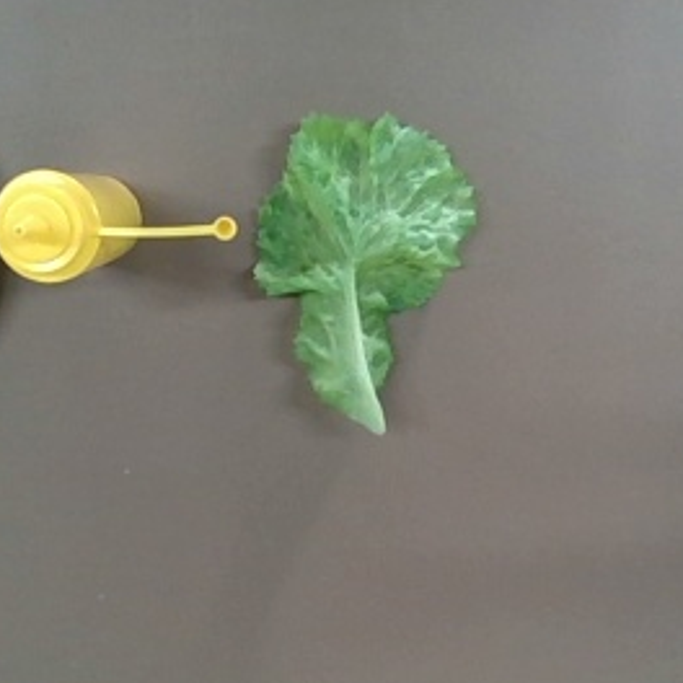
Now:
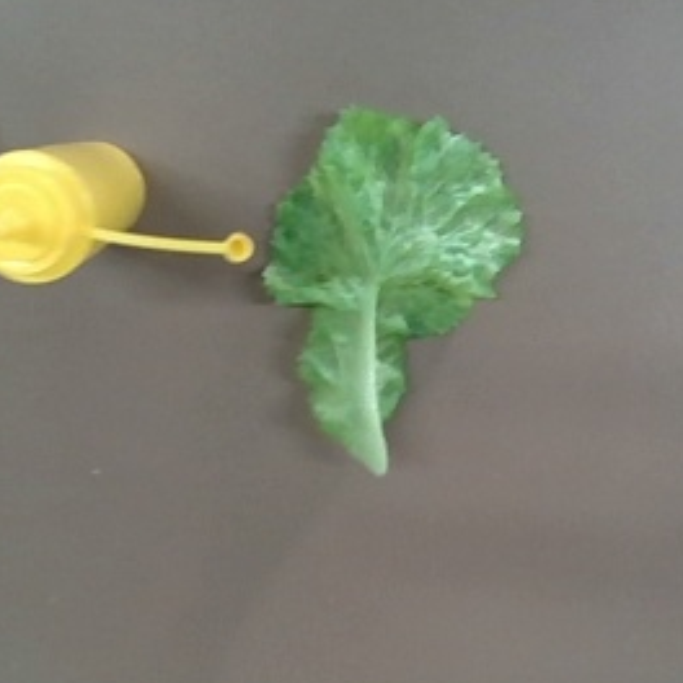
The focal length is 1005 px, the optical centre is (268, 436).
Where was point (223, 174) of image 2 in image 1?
[207, 190]
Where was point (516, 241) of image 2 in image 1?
[471, 213]
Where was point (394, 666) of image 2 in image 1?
[420, 621]
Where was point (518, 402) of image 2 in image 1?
[496, 359]
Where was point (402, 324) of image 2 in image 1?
[381, 300]
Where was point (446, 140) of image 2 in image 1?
[396, 133]
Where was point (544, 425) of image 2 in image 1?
[523, 377]
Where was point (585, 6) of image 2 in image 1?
[501, 3]
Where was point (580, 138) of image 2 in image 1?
[514, 117]
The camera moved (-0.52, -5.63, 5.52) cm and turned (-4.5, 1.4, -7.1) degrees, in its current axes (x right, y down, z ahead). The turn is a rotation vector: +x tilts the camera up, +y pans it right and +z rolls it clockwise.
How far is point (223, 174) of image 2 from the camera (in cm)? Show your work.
In image 1: (207, 190)
Lens distortion: small
With the camera's turn undone = (207, 190) rotated by (4.5, -1.4, 7.1) degrees = (217, 97)
Shift in y = 97 - 174 = -77 px
Pixels from centre = 97 - 436 = -339 px
Depth = (focal length × move down - pixels from centre × move ahead) / shift = (1005 × (-5.63) - (-339) × 5.52) / (-77) = (-5658.15 - (-1871.28)) / (-77) = -3786.87 / (-77) = 49.2 cm
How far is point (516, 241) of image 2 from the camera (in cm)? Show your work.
In image 1: (471, 213)
Lens distortion: small
With the camera's turn undone = (471, 213) rotated by (4.5, -1.4, 7.1) degrees = (481, 156)
Shift in y = 156 - 241 = -85 px
Pixels from centre = 156 - 436 = -280 px
Depth = (focal length × move down - pixels from centre × move ahead) / shift = (1005 × (-5.63) - (-280) × 5.52) / (-85) = (-5658.15 - (-1545.6)) / (-85) = -4112.55 / (-85) = 48.4 cm
